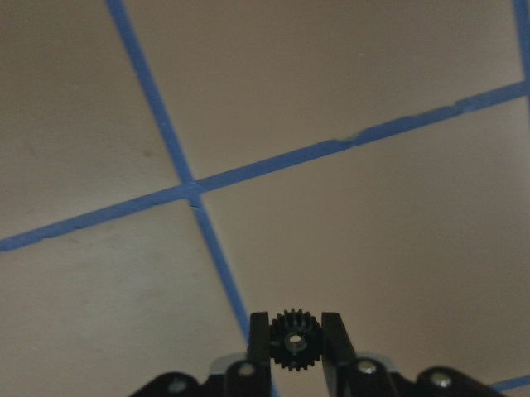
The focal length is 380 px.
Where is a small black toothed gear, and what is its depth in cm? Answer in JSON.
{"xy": [296, 343], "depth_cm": 15.1}
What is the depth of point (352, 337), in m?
0.309
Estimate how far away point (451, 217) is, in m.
0.277
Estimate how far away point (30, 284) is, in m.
0.291
